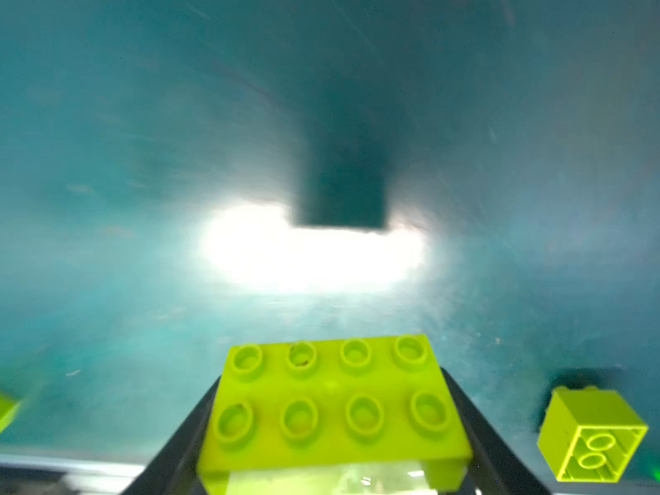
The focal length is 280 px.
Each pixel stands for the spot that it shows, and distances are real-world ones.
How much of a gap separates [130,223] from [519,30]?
185 mm

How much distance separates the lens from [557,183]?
4.78 inches

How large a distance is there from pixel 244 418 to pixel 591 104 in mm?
155

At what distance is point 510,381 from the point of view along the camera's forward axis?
0.176 m

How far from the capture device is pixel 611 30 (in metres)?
0.096

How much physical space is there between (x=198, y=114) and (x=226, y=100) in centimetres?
1.4

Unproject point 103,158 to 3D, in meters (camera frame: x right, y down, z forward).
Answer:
(-0.106, -0.039, 0.123)

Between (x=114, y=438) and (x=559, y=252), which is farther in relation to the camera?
(x=114, y=438)

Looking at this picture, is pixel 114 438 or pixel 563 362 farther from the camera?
pixel 114 438

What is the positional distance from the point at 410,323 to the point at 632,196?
0.110 m

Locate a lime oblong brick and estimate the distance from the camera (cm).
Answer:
[332,398], 7.1 cm

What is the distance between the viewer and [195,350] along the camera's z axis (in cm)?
17.7

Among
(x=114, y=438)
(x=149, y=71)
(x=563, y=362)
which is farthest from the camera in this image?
(x=114, y=438)

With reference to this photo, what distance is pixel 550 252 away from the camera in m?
0.136

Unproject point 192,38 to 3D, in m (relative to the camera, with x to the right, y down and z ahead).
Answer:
(-0.053, -0.076, 0.100)

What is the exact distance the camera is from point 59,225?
0.140 metres

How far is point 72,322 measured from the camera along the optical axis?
0.561ft

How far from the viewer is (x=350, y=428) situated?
0.063 meters
